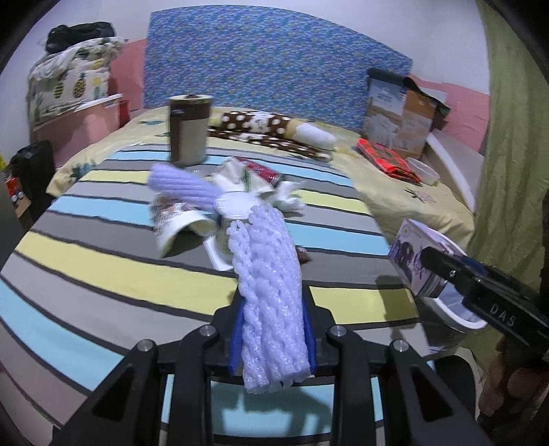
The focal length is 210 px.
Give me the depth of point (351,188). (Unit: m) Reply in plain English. Point (351,188) appears at a camera distance of 0.421 m.
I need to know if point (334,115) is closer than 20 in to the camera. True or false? false
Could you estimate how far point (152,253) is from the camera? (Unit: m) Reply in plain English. The z-distance from the camera to point (152,253) is 0.205 m.
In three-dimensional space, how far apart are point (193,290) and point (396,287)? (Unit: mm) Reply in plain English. The Euclidean distance from point (193,290) to point (396,287) measures 237 mm.
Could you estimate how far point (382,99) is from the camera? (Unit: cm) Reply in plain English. In this image, the depth of point (382,99) is roughly 101.1 cm.
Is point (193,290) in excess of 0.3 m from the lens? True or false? false
